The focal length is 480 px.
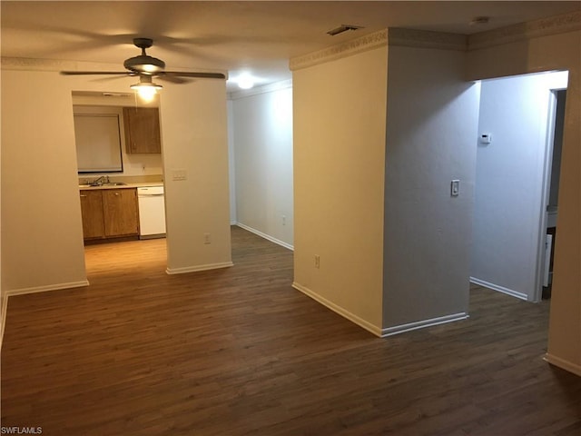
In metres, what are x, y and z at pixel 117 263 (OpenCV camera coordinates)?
(-2.21, 0.58, 6.11)

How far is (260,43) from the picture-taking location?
12.6ft

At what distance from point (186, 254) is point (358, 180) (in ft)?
8.67

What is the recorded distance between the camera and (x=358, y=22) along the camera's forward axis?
3170 mm

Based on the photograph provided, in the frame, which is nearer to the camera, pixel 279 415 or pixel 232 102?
pixel 279 415

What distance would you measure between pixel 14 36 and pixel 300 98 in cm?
240

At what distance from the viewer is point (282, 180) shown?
6840 millimetres

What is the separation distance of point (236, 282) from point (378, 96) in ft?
8.67

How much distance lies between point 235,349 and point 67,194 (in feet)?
8.72

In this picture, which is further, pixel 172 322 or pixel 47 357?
pixel 172 322

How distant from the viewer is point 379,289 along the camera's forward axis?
3.75 metres

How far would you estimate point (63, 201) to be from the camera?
4973mm

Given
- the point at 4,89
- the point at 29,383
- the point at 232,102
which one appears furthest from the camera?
the point at 232,102

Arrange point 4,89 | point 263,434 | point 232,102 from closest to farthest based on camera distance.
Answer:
point 263,434 < point 4,89 < point 232,102

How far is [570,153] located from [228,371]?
2.64m

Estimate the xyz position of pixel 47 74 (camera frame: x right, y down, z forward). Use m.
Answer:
(-2.39, -1.40, 4.70)

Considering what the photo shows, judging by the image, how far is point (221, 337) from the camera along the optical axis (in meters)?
3.82

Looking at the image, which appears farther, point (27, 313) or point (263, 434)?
point (27, 313)

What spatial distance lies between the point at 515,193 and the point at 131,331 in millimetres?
3719

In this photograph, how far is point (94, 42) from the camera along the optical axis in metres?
3.77

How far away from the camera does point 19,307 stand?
14.9ft

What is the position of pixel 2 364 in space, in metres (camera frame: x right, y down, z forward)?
(-2.04, 1.04, 3.39)

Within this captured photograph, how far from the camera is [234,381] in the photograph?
3.12 m
